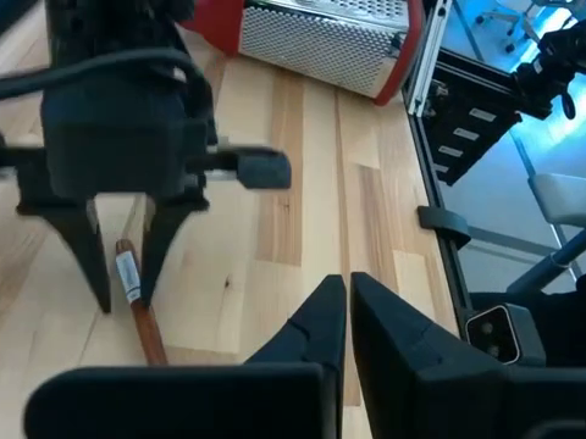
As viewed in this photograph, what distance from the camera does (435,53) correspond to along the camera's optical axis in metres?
0.49

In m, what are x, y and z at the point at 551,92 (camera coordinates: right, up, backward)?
(0.403, 0.199, -0.593)

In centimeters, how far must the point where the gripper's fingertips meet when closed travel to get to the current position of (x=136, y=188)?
9.9

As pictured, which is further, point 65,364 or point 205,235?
point 205,235

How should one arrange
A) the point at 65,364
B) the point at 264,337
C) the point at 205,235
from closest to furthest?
the point at 65,364 → the point at 264,337 → the point at 205,235

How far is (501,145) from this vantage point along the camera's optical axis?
2241 millimetres

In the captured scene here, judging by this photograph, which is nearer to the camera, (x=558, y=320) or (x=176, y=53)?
(x=176, y=53)

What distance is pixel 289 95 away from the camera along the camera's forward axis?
44.1 centimetres

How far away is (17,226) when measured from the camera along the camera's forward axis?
265 mm

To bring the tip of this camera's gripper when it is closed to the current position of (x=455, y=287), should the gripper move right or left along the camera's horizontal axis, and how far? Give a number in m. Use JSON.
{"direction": "right", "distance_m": 0.133}

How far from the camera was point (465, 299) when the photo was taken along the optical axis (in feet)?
1.14

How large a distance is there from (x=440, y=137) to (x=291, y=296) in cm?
47.9

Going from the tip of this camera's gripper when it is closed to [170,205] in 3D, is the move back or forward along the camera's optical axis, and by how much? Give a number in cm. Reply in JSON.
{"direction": "forward", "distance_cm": 10.8}

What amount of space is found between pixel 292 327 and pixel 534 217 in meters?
2.23

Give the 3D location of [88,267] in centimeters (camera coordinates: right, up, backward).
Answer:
(-11.2, -2.7, -22.2)

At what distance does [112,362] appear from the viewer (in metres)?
0.23

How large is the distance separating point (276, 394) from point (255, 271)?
0.877 ft

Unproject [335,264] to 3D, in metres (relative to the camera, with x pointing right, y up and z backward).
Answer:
(0.035, -0.037, -0.327)

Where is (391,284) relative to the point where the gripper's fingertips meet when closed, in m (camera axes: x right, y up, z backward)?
(0.068, -0.036, -0.224)

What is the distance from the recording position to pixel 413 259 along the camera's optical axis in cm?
35.7

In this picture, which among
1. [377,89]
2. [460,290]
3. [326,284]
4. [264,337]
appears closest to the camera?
[326,284]

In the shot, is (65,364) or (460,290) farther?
(460,290)

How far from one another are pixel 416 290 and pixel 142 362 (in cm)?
22.2

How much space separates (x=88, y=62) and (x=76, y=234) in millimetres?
91

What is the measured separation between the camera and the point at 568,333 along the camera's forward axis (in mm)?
676

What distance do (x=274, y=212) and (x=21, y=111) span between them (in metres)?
0.21

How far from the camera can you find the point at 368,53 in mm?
419
